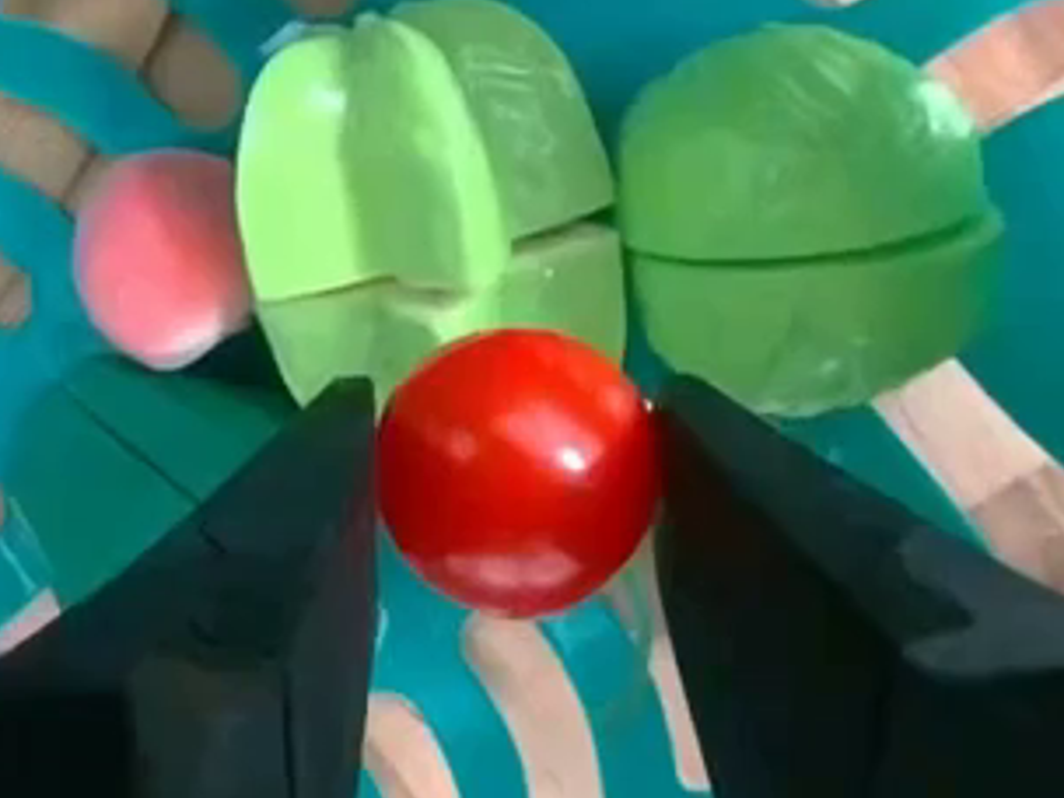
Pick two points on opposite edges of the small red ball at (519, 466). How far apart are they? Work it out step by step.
True size ≈ 2.4 cm
Edge pixels: (519, 330), (519, 614)
Size in the image = 614 - 330 = 284 px
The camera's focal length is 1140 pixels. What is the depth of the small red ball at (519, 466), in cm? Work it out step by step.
Depth = focal length × true size / size in the image = 1140 × 2.4 / 284 = 9.6 cm
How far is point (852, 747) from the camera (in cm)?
6.4
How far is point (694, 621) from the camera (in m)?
0.09
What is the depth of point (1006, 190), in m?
0.16
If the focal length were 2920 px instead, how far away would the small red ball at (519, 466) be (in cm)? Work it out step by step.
Depth = focal length × true size / size in the image = 2920 × 2.4 / 284 = 24.7 cm
